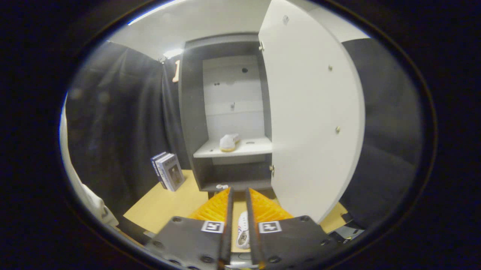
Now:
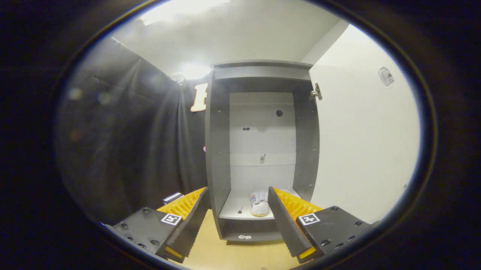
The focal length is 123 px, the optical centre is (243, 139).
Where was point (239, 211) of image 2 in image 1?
[211, 150]
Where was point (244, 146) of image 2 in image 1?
[215, 98]
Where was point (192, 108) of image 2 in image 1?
[174, 79]
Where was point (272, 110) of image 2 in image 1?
[238, 68]
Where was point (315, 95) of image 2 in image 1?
[261, 50]
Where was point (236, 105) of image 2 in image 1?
[208, 67]
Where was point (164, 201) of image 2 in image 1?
[152, 159]
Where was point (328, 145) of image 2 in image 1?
[273, 81]
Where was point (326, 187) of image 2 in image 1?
[278, 116]
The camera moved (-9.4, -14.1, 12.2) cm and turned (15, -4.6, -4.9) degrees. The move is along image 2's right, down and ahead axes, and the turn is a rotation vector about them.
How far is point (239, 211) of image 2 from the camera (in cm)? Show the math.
Match in image 1: (211, 150)
Lens distortion: too large to triangulate
Depth ~ 39.2 cm
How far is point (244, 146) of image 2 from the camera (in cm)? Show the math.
Match in image 1: (215, 98)
Lens distortion: too large to triangulate
Depth ~ 62.7 cm
